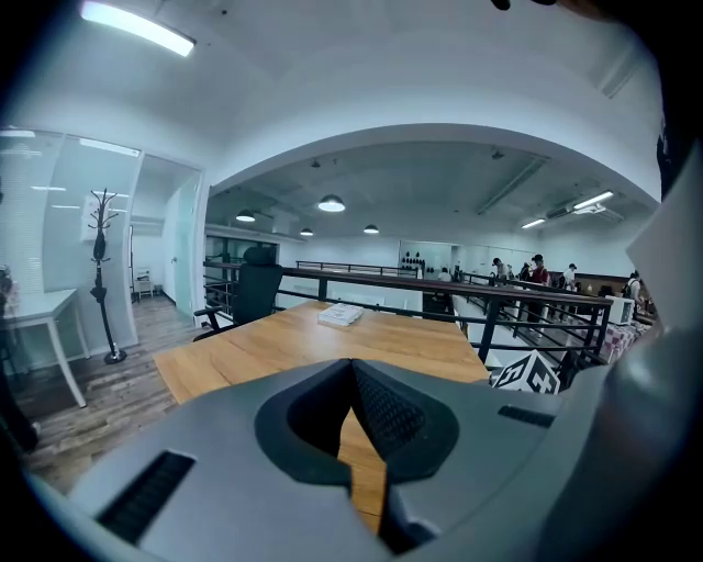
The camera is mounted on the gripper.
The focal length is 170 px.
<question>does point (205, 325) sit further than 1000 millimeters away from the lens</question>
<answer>Yes.</answer>
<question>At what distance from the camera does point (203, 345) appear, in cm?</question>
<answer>48.6 centimeters.</answer>
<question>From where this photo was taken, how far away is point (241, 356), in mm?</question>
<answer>480 millimeters.</answer>
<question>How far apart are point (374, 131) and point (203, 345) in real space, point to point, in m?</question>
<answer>1.809 meters.</answer>
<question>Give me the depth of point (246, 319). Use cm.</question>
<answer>136.6 centimeters.</answer>
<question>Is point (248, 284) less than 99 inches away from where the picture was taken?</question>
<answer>Yes.</answer>
